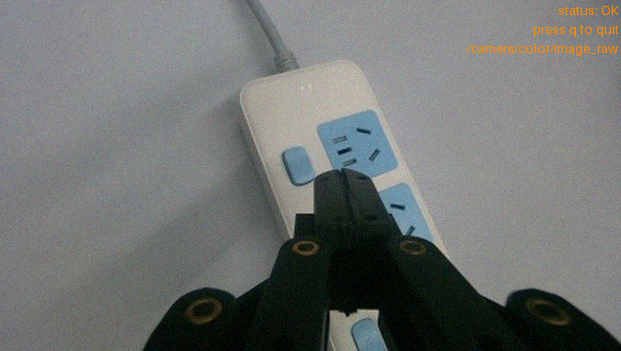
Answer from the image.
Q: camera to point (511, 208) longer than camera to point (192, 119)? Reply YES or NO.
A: YES.
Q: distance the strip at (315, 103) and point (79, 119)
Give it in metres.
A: 0.124 m.
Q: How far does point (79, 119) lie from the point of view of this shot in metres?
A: 0.166 m.
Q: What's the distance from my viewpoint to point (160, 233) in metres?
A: 0.159 m.
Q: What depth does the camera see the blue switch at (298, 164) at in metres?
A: 0.154 m.
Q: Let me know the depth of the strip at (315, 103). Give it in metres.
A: 0.165 m.
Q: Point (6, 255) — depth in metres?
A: 0.146 m.
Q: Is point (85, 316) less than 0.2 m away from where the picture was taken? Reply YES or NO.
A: YES.
